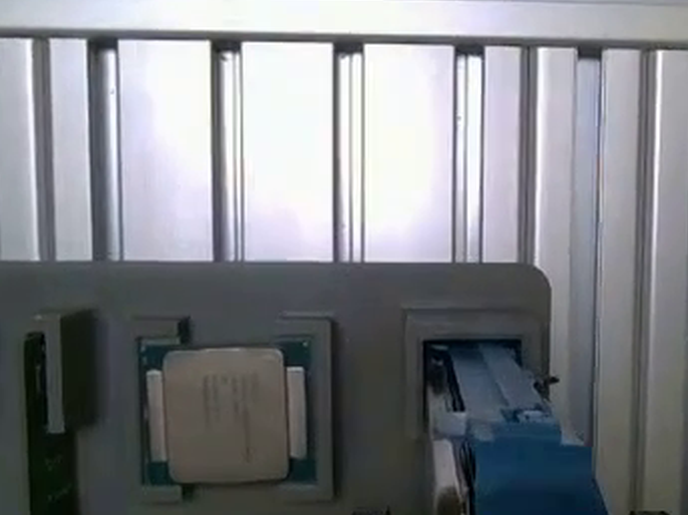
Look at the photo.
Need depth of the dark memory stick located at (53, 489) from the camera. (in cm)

25.0 cm

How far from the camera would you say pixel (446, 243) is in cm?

26.0 cm

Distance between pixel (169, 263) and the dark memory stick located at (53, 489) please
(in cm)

7.7 cm

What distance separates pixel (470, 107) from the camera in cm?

25.9 cm

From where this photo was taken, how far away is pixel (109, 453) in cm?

26.2 cm

